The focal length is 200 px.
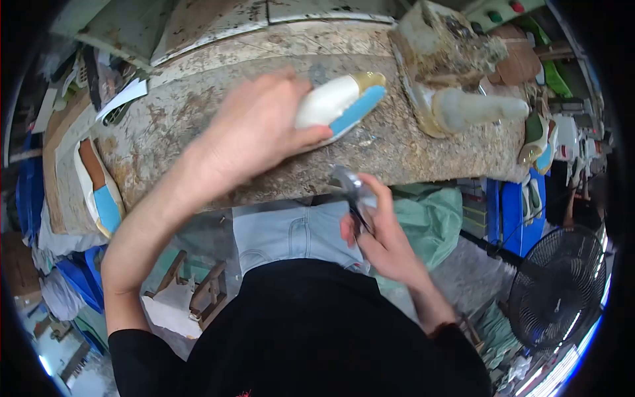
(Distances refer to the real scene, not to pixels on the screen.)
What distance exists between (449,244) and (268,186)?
0.92 m

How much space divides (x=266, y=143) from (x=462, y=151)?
35.8 centimetres

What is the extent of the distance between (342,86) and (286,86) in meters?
0.08

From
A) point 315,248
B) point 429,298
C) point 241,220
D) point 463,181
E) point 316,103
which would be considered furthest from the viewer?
point 463,181

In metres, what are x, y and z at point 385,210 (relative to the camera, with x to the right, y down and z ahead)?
(0.095, 0.013, 0.244)

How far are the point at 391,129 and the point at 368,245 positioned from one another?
180 mm

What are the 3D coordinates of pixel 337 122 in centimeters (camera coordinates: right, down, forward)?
(3.4, -9.4, 23.3)

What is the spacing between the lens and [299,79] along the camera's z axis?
20.5cm

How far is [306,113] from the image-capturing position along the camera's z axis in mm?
218

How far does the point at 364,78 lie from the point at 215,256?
1.17 m

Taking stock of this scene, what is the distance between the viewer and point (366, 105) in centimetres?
24.0

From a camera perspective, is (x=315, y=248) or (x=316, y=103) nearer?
(x=316, y=103)

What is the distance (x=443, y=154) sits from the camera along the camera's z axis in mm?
301

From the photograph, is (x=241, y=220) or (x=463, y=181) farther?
(x=463, y=181)

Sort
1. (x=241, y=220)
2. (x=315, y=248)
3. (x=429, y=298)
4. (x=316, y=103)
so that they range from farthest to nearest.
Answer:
(x=241, y=220), (x=315, y=248), (x=429, y=298), (x=316, y=103)

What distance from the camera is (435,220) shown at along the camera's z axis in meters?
0.73

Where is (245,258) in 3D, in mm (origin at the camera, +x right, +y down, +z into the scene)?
(-165, 149, 487)

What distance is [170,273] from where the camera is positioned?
33.02 inches

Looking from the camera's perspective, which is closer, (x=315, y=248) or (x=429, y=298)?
(x=429, y=298)

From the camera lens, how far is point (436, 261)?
33.20 inches

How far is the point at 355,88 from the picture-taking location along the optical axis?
207 mm

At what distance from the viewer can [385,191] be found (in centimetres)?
24.6

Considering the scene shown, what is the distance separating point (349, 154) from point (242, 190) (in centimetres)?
16.8
